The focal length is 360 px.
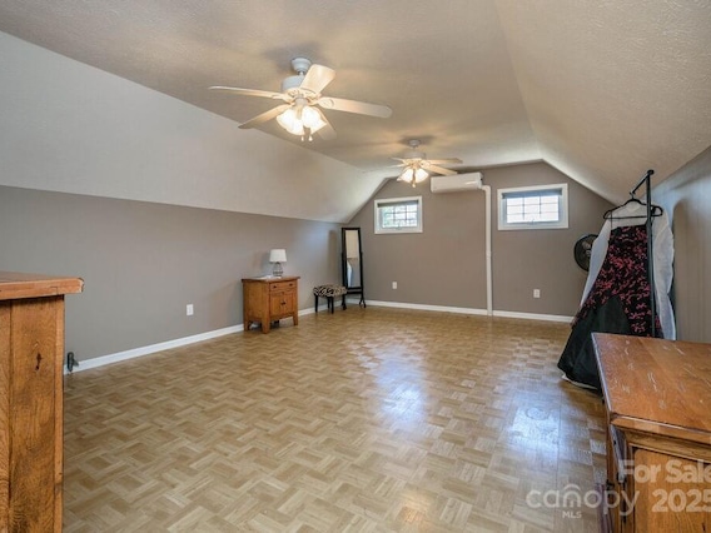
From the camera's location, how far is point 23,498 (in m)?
0.70

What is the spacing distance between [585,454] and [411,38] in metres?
2.53

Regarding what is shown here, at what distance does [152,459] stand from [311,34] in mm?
2526

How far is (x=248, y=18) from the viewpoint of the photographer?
6.25 ft

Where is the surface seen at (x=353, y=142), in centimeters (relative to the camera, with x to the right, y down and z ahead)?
(-3, -148, 423)

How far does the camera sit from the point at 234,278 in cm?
486

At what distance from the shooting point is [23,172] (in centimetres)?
282

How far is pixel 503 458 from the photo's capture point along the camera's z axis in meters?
1.88

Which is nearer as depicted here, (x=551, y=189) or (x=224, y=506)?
(x=224, y=506)

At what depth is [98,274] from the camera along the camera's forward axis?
3.43m

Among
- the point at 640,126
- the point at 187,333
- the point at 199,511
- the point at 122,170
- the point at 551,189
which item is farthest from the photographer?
the point at 551,189

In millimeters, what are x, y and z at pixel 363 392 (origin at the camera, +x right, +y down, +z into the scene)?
(60, 979, 2768)

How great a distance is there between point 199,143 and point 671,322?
4.13 metres

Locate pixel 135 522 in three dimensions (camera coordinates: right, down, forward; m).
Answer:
(-0.90, 1.05, 1.43)

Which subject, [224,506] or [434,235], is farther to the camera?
[434,235]

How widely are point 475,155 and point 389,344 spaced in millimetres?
2842

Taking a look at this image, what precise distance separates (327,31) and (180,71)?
3.89ft

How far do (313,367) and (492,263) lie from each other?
12.2ft

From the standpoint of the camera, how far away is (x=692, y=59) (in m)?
1.25

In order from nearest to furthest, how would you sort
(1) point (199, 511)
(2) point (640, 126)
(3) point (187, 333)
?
(1) point (199, 511), (2) point (640, 126), (3) point (187, 333)

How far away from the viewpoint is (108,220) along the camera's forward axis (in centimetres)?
352

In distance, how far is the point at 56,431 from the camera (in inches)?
29.3

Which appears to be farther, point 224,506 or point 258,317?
point 258,317
